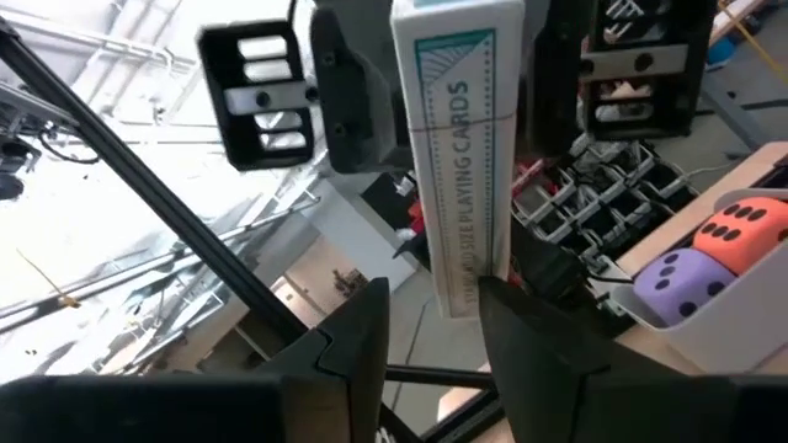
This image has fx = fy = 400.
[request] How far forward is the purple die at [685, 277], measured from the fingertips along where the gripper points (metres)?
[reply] The purple die at [685, 277]: 0.275 metres.
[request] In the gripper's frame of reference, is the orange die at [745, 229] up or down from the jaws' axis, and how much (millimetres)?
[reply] You'd move 88 millimetres down.
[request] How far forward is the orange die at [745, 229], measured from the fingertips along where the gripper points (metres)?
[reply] The orange die at [745, 229]: 0.276 metres.
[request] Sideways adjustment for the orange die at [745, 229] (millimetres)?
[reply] Around 342 millimetres right.
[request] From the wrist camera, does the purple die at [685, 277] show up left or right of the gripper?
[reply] Confirmed: right.
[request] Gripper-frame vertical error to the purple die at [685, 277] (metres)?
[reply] It's 0.142 metres down in the gripper's frame.
